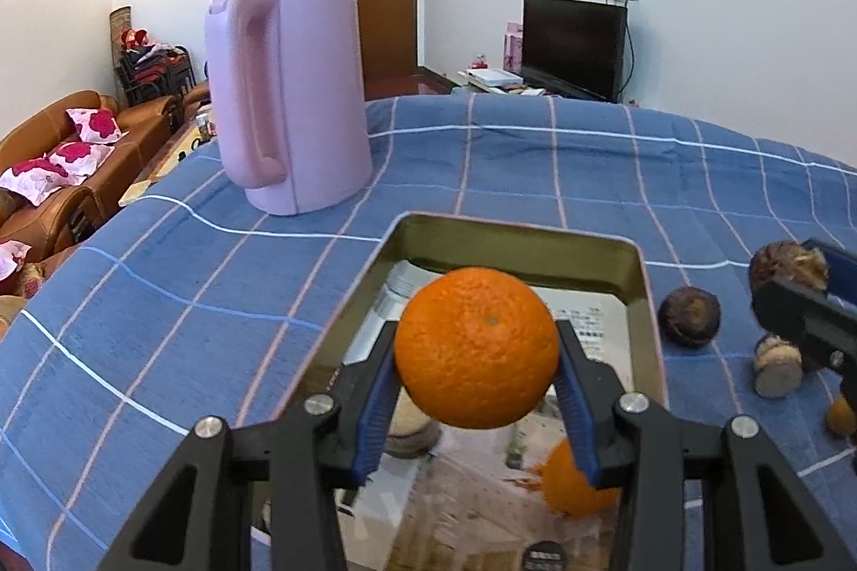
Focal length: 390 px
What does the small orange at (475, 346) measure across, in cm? 4.3
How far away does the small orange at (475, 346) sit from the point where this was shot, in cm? 8.8
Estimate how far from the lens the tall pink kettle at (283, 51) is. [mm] 244
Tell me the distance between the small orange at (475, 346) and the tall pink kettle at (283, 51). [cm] 27.2
